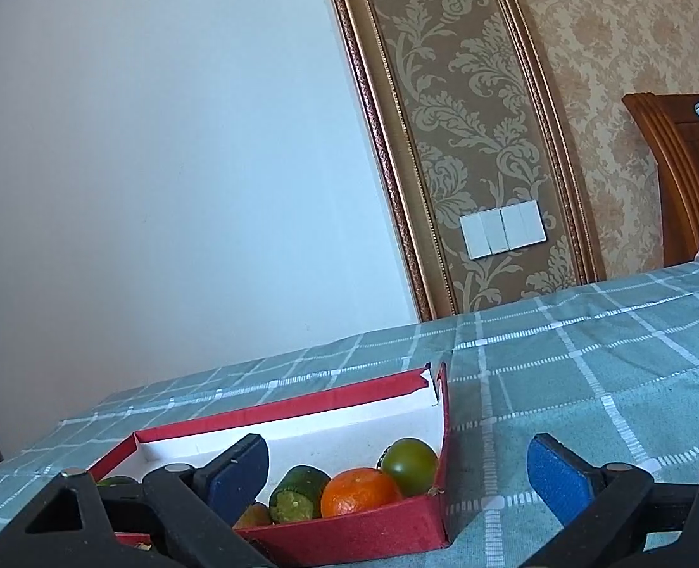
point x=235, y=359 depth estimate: 101 cm
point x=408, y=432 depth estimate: 34 cm
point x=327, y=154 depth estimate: 99 cm
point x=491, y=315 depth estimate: 65 cm
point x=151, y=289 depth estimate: 100 cm
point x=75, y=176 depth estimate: 98 cm
